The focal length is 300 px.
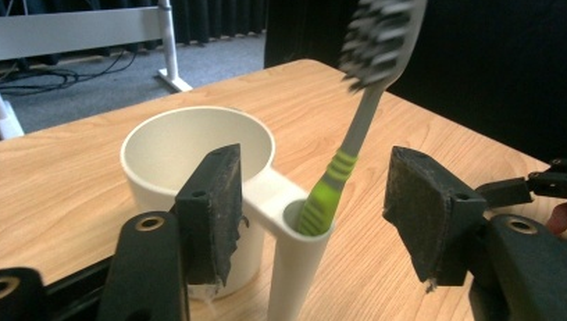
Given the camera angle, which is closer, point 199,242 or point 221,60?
point 199,242

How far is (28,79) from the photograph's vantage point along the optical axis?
158.0 cm

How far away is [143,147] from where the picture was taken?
0.533 ft

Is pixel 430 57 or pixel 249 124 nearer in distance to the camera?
pixel 249 124

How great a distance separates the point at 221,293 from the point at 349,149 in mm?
143

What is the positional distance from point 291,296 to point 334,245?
95mm

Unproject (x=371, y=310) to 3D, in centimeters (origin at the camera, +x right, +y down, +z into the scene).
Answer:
(5.8, 9.9, 19.7)

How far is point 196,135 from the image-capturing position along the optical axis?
18.5cm

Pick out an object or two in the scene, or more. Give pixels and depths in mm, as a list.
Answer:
- white cup (202, 142): 189 mm

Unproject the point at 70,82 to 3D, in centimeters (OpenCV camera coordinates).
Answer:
(-112.8, -41.2, 160.0)

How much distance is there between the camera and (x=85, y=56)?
6.059ft

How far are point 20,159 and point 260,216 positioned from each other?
267 millimetres

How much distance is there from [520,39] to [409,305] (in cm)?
108.6

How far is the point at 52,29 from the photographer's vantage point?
124.9cm

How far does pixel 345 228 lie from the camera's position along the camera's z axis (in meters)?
0.249

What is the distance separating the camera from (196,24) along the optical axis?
84.49 inches

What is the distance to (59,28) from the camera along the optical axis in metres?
1.259

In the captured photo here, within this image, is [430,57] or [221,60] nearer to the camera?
[430,57]
